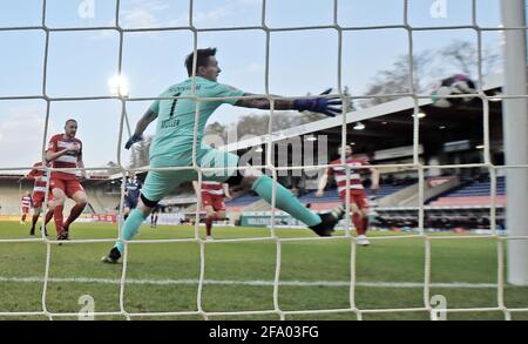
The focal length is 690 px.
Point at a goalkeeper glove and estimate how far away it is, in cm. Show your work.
Location: (320, 105)
Edge pixels: (293, 103), (342, 105)
Span in the image = sqrt((342 - 293)**2 + (105 - 103)**2) = 49 px
True span ~ 27.6 cm
Distance = focal length * true span / span in the image = 690 * 27.6 / 49 = 388.7 cm
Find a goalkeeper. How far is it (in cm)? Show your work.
Location: (205, 156)
Edge pixels: (126, 144), (339, 112)
Span in the image = sqrt((339 - 126)**2 + (144 - 112)**2) = 215 px
True span ~ 131.2 cm
Distance = focal length * true span / span in the image = 690 * 131.2 / 215 = 421.1 cm
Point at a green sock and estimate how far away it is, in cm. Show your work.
Location: (285, 201)
Edge pixels: (256, 180), (318, 223)
Span in the image = sqrt((318 - 256)**2 + (223 - 180)**2) = 75 px
True span ~ 47.7 cm
Distance = focal length * true span / span in the image = 690 * 47.7 / 75 = 438.8 cm
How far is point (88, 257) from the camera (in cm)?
430.9
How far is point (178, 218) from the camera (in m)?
4.60
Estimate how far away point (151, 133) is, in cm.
423.1
